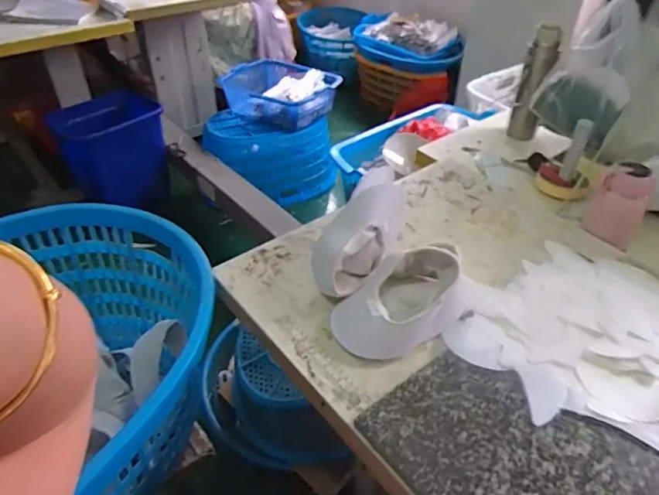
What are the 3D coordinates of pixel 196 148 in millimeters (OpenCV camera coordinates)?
(-536, -399, 2046)

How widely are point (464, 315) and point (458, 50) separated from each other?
89.33 inches

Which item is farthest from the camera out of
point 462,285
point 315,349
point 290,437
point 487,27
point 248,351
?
point 487,27

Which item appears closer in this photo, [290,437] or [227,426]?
[290,437]

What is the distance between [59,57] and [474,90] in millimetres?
1467

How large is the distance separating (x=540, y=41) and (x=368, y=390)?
80.1 cm

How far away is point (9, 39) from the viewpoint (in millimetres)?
1599

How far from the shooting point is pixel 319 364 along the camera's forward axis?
0.628 meters

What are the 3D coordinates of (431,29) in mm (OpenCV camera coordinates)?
(541, -1159, 2693)

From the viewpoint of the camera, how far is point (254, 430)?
127.0cm

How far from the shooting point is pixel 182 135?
2096 millimetres

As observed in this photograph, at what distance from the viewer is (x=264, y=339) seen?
679mm

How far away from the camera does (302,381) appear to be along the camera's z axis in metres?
0.619

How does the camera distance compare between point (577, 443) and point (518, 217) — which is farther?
point (518, 217)

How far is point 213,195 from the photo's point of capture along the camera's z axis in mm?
1991

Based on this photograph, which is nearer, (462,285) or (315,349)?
(315,349)

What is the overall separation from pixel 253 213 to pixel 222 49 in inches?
35.81

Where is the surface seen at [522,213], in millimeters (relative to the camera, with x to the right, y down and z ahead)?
(332, -58, 871)

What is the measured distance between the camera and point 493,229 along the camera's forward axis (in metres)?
0.835

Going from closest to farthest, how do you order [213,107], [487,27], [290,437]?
[290,437] → [487,27] → [213,107]

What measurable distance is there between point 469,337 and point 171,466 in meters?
0.486

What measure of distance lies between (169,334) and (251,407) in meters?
0.522

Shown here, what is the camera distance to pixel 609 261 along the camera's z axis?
2.471 feet
